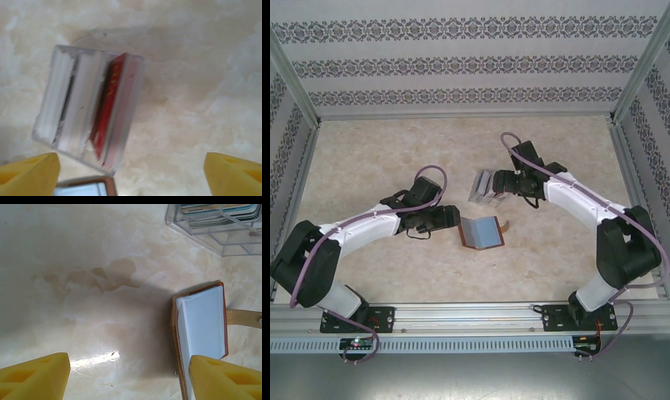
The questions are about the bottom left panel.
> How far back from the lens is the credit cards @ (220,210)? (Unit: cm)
12.9 centimetres
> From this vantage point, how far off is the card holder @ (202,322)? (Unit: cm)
18.4 centimetres
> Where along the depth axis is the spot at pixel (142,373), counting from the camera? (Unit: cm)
16.7 centimetres
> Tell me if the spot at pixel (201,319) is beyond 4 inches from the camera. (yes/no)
Yes
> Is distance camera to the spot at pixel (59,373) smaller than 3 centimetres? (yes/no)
No
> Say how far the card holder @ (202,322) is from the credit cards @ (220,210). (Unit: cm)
11.3 centimetres
